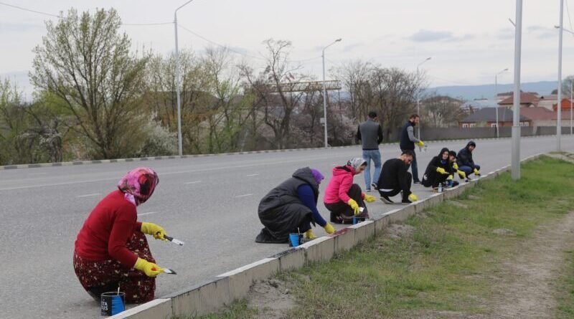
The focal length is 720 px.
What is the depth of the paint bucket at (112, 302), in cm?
535.9
